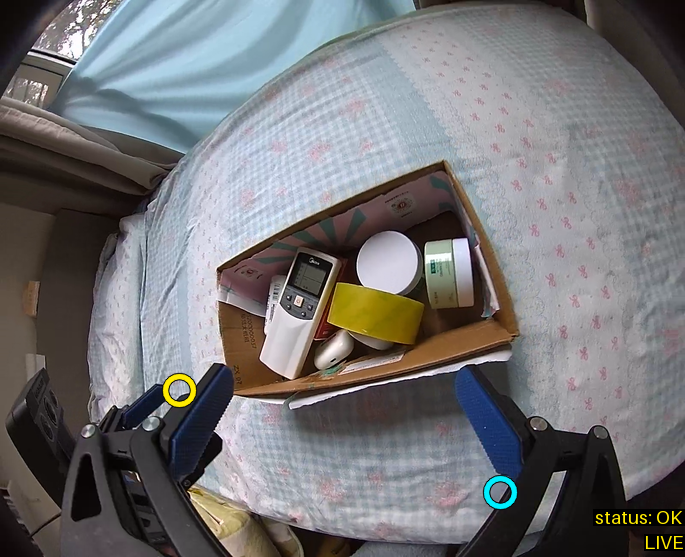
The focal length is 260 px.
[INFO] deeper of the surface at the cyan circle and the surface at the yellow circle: surface at the yellow circle
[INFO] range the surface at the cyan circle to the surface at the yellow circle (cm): 68.7
